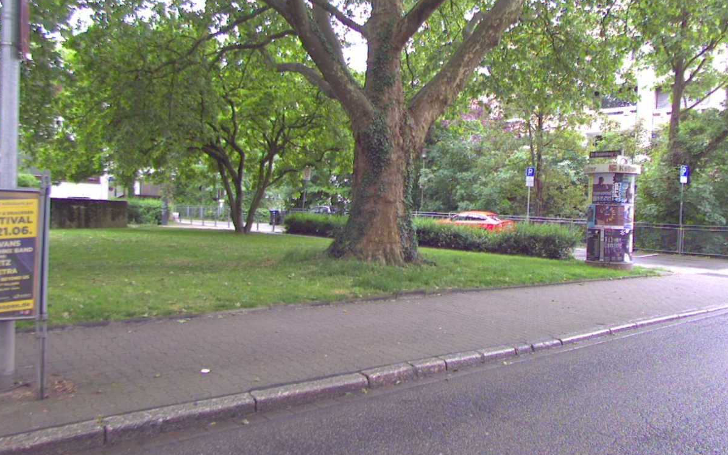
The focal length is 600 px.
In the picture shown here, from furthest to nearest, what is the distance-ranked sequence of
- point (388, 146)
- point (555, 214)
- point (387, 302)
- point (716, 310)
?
point (555, 214) > point (388, 146) > point (716, 310) > point (387, 302)

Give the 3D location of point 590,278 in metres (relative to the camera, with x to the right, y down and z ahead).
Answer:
(5.15, 1.11, 13.75)

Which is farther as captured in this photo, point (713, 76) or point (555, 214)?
point (555, 214)

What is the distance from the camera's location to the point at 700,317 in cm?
997

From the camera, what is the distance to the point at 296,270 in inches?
438

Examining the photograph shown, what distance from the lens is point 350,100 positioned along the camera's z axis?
38.3 feet

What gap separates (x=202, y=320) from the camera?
24.7 ft

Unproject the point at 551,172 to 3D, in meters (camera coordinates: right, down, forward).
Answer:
(9.74, -2.74, 31.35)

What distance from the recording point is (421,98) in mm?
12963

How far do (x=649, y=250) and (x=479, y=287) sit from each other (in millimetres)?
16664

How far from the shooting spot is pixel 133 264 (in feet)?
39.2

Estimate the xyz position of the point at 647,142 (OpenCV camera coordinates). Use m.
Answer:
(16.27, -4.67, 34.70)

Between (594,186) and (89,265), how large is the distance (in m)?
12.8

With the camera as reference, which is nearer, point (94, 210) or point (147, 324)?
point (147, 324)

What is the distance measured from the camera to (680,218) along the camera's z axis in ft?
82.9

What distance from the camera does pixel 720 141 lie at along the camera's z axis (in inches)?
970

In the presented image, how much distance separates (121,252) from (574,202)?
25.2m

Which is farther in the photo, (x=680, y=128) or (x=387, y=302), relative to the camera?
(x=680, y=128)

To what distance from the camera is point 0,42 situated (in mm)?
4571

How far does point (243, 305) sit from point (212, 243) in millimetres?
10693

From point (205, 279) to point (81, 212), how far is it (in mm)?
18453

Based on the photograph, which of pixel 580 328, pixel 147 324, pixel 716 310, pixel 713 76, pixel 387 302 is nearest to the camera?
pixel 147 324

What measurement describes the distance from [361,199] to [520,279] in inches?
142
